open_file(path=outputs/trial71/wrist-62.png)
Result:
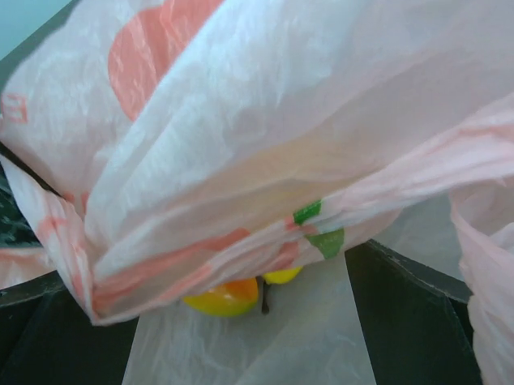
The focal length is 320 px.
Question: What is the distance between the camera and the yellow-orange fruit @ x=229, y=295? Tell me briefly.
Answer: Roughly 19.5 centimetres.

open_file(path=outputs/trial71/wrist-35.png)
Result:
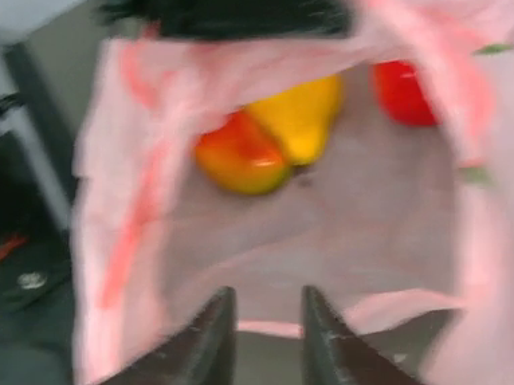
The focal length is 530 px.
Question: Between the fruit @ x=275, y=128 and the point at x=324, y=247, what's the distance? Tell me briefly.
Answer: 9.9 centimetres

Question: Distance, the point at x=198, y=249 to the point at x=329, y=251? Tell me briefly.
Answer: approx 10.0 centimetres

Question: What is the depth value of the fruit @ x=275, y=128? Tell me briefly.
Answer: 41.1 centimetres or so.

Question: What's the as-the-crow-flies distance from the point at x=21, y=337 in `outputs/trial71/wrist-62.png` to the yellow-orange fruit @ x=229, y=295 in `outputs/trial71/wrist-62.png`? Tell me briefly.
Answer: The distance is about 13.9 centimetres.

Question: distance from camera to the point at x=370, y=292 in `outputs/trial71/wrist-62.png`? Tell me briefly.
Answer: I'd say 11.7 centimetres.

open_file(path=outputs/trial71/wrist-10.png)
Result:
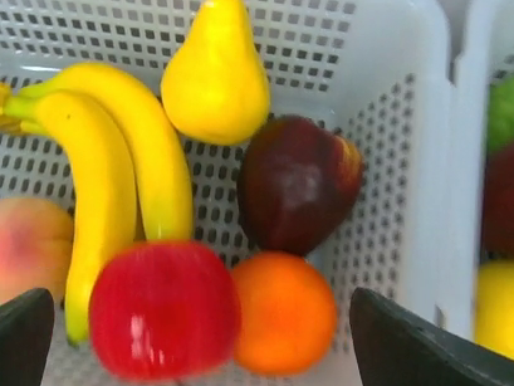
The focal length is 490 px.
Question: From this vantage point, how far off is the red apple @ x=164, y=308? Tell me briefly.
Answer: Maybe 22.1 centimetres.

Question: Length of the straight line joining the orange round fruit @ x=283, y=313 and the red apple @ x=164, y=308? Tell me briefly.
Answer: Estimated: 8.2 centimetres.

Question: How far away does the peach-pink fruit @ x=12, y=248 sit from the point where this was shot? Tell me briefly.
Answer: Close to 26.9 centimetres.

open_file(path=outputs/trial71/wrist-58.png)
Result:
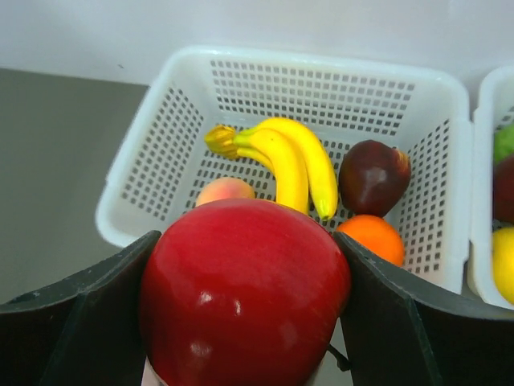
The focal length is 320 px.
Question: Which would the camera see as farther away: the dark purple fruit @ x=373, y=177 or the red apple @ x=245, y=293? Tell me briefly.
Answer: The dark purple fruit.

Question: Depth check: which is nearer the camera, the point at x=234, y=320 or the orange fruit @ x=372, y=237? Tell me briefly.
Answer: It's the point at x=234, y=320.

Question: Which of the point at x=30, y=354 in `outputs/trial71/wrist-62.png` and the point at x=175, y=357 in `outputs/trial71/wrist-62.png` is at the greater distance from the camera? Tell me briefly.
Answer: The point at x=175, y=357 in `outputs/trial71/wrist-62.png`, I'd say.

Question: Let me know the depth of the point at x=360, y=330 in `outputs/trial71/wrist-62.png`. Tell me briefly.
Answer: About 19.0 centimetres from the camera.

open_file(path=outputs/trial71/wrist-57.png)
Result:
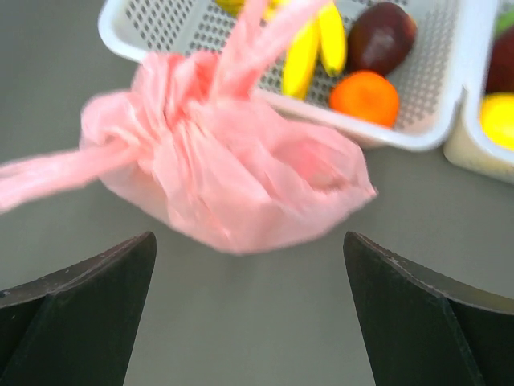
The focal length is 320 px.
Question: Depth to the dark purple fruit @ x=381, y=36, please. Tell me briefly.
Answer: Maybe 34.3 centimetres.

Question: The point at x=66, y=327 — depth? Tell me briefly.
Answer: I'd estimate 7.8 centimetres.

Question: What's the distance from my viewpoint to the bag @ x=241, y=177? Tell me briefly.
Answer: Approximately 21.1 centimetres.

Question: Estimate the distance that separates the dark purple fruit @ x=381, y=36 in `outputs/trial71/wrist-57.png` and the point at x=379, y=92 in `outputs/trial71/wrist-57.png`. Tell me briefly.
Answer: It's about 6.7 centimetres.

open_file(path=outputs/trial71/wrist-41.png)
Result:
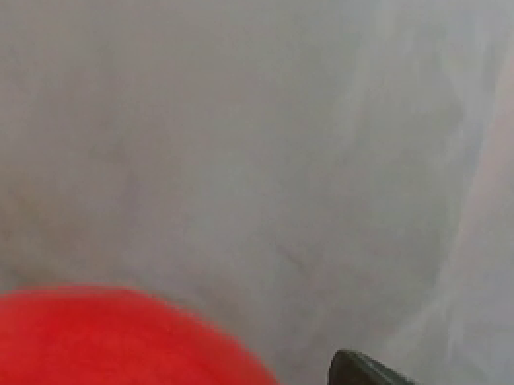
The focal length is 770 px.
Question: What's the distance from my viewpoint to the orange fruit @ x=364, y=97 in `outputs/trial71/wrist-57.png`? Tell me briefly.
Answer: The depth is 33.2 centimetres.

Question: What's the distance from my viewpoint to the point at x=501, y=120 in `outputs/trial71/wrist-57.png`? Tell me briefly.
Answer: It's 31.6 centimetres away.

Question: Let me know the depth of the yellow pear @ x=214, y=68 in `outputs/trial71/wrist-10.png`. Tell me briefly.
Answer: Roughly 29.1 centimetres from the viewpoint.

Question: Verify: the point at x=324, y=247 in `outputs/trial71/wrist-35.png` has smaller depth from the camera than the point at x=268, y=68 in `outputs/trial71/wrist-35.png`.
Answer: no

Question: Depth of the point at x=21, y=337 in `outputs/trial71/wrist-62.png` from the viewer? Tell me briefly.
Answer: The point at x=21, y=337 in `outputs/trial71/wrist-62.png` sits about 6.4 centimetres away.

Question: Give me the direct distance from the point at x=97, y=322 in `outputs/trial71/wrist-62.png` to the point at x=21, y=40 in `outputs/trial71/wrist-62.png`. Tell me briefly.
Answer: Best guess: 56.0 centimetres.

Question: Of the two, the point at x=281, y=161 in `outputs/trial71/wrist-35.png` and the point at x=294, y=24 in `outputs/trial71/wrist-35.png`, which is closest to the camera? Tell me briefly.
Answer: That's the point at x=294, y=24 in `outputs/trial71/wrist-35.png`.

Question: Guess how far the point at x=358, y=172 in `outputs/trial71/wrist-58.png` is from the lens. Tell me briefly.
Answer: Roughly 34.1 centimetres from the viewpoint.

